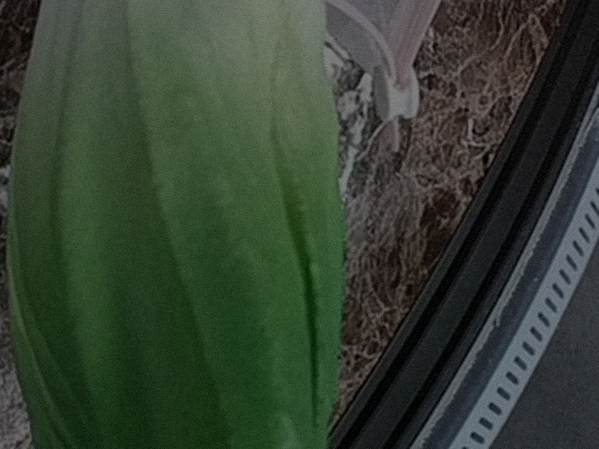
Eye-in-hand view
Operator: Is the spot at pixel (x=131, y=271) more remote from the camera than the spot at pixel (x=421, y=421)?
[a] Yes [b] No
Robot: [b] No
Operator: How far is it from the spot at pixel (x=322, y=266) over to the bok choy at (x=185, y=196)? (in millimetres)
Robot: 17 millimeters
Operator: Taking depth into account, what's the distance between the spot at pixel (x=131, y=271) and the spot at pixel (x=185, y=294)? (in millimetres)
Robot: 7 millimeters
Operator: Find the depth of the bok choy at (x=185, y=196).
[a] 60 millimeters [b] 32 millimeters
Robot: [a] 60 millimeters
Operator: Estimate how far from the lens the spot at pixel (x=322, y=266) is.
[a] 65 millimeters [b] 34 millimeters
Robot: [a] 65 millimeters
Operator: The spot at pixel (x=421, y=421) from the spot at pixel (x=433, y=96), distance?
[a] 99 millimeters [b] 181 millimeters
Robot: [b] 181 millimeters
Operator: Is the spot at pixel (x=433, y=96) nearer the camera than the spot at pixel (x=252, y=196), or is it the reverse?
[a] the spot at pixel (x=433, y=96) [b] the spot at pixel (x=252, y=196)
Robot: [b] the spot at pixel (x=252, y=196)
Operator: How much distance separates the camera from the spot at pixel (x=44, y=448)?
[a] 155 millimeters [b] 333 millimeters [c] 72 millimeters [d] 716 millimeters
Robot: [c] 72 millimeters
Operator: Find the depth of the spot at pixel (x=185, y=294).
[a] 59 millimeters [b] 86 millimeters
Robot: [a] 59 millimeters
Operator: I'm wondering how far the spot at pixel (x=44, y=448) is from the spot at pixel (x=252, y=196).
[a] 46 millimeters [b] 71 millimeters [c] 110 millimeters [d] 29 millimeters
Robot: [a] 46 millimeters
